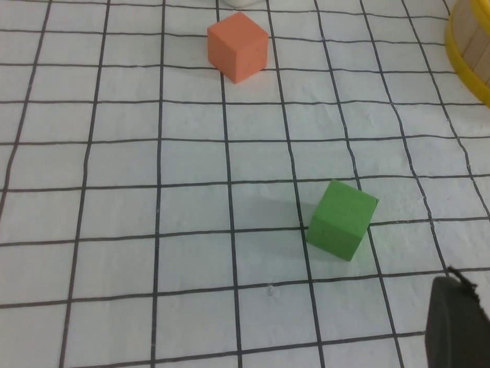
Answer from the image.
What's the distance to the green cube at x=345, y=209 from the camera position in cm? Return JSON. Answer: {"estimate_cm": 30.0}
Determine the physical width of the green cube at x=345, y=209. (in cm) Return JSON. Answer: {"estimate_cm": 3.4}
